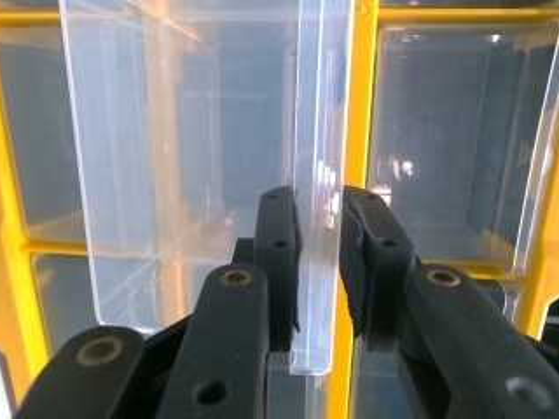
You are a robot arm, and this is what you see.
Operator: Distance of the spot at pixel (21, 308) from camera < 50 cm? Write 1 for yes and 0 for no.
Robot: 1
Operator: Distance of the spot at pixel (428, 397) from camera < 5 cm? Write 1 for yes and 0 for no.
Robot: 0
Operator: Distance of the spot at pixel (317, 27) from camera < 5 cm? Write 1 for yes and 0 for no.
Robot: 0
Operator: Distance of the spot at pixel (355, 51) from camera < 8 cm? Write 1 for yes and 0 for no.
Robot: 0
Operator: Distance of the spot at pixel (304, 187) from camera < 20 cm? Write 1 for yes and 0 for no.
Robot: 1
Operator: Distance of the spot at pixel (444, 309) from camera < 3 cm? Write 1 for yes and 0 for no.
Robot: 0
